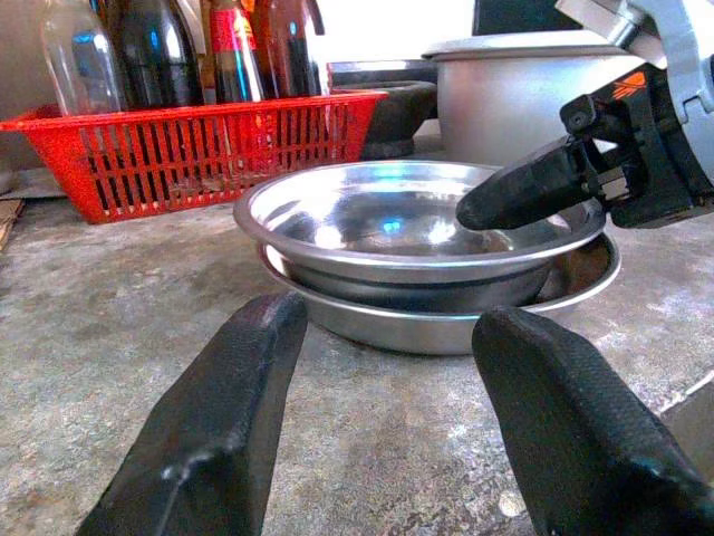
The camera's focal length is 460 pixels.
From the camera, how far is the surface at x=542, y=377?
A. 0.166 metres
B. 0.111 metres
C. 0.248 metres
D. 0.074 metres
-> D. 0.074 metres
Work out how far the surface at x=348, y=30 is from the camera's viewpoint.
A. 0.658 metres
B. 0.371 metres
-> A. 0.658 metres
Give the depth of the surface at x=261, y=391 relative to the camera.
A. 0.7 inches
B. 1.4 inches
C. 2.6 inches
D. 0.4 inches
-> C. 2.6 inches
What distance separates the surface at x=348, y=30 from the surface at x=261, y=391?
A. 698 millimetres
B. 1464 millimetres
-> A. 698 millimetres
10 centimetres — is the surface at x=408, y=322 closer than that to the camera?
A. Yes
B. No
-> B. No
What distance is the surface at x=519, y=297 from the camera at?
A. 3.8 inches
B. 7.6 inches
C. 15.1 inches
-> B. 7.6 inches
